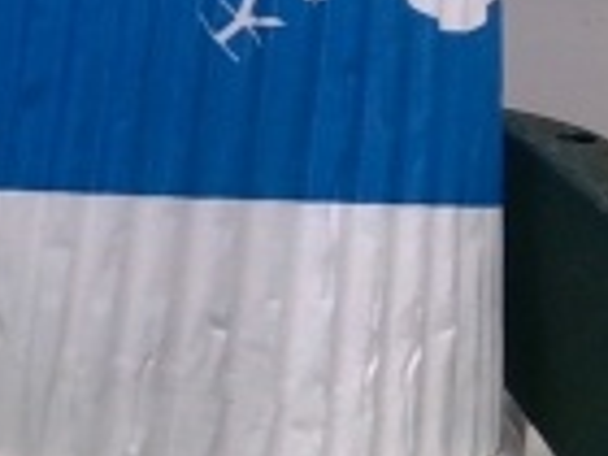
Relative to the camera, the spot at pixel x=540, y=10 sits at a depth of 0.908 meters.
The depth of the spot at pixel x=175, y=284 is 0.071 meters.
The depth of the spot at pixel x=10, y=6 is 0.071 meters.
In camera coordinates, the spot at pixel x=406, y=193 has a depth of 0.076 meters.
The spot at pixel x=406, y=28 lies at roughly 0.074 meters from the camera.
